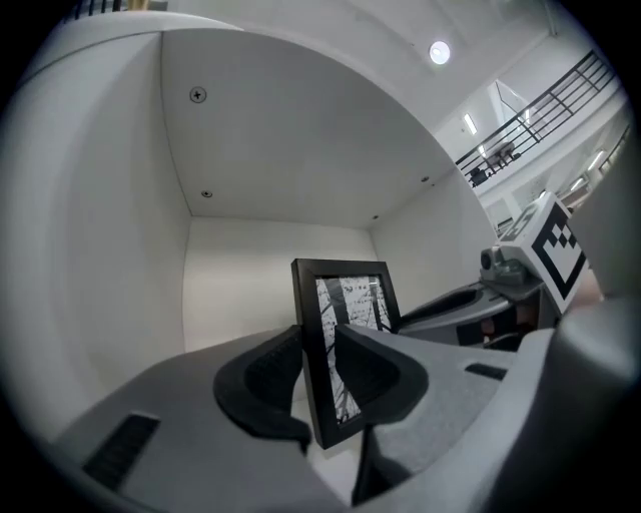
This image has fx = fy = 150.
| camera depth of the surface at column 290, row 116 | 4.4 inches |
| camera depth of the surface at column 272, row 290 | 9.0 inches |
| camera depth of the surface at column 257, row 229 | 10.0 inches |
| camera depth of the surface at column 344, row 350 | 3.5 inches |
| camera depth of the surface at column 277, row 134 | 5.0 inches |
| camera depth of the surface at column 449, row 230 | 8.5 inches |
